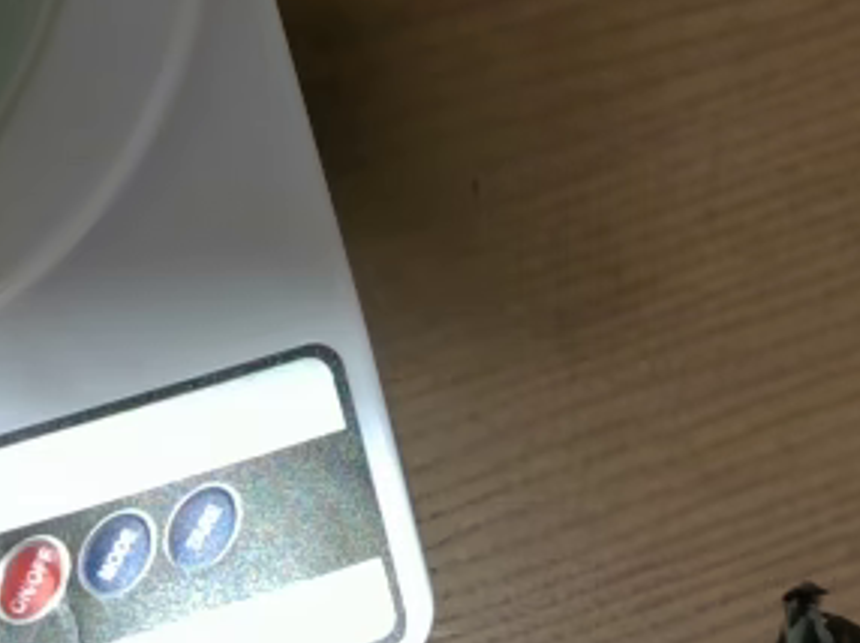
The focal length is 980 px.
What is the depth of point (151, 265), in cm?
15.2
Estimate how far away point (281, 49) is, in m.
0.15
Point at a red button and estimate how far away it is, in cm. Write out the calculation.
Location: (37, 566)
Edges: (6, 555), (57, 606)
Apparent span = sqrt((57 - 6)^2 + (606 - 555)^2) = 72 px
Physical span ≈ 1.2 cm
Depth = focal length * physical span / apparent span = 980 * 1.2 / 72 = 16.3 cm
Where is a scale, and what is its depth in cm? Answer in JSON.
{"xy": [55, 461], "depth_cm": 15.3}
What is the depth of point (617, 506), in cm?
19.1
